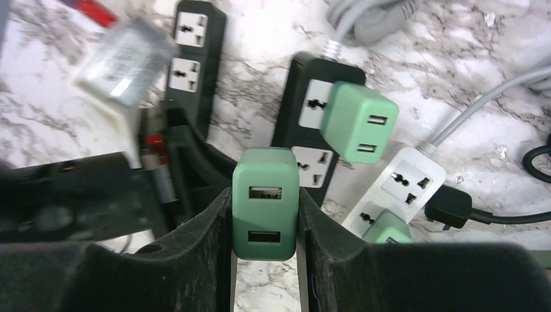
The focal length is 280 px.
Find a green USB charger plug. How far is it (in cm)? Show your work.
Pixel: (264, 183)
Opposite edges: (232, 204), (297, 204)
Apparent span = 297 - 232 = 65 px
True span ~ 2.6 cm
Distance from the camera = focal length * true span / apparent span = 280 * 2.6 / 65 = 11.2 cm
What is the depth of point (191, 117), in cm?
31.8
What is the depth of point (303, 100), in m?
0.20
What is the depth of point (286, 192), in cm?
10.9
